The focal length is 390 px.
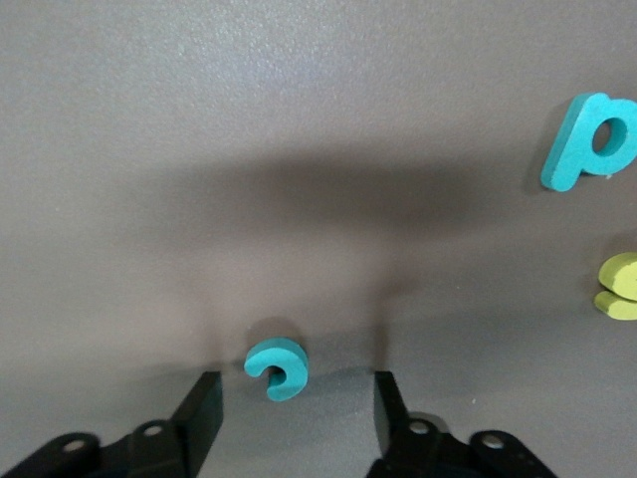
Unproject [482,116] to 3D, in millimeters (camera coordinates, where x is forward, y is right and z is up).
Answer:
(125, 53, 42)

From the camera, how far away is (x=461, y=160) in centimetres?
13.0

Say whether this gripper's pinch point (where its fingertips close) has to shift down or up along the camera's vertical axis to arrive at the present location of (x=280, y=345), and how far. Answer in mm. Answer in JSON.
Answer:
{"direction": "up", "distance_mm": 24}

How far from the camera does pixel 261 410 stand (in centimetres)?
16.1

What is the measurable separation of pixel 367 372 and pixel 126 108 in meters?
0.130

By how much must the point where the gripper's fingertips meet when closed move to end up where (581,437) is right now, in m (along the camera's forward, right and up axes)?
(0.003, 0.124, -0.023)

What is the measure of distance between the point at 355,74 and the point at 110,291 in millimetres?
116

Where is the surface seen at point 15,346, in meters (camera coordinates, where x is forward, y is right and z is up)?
(0.150, -0.120, -0.040)

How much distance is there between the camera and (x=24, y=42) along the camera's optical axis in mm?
117

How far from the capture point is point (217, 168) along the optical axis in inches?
5.11

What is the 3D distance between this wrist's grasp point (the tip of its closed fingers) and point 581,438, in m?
0.127

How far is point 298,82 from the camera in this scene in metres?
0.122

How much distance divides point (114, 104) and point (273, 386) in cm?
11.5

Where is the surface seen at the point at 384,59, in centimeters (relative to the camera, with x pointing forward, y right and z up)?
(12.0, 2.0, 5.7)

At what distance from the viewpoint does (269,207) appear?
13.4 cm

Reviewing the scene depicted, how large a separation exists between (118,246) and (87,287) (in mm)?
22

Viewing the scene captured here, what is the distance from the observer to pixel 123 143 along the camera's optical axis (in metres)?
0.127

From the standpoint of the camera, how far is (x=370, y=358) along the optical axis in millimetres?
154

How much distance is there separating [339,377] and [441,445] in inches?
2.14

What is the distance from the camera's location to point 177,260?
0.140 meters

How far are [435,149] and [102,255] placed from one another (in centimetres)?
12.3

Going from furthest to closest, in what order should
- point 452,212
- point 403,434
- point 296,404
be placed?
point 296,404 → point 452,212 → point 403,434

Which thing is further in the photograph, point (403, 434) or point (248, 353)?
point (248, 353)

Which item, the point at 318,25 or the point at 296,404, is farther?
the point at 296,404

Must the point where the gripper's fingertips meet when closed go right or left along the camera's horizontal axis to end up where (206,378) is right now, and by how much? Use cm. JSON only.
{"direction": "left", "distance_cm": 3.4}

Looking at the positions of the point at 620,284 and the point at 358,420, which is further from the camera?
the point at 358,420

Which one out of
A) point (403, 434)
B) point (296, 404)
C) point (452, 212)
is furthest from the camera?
point (296, 404)
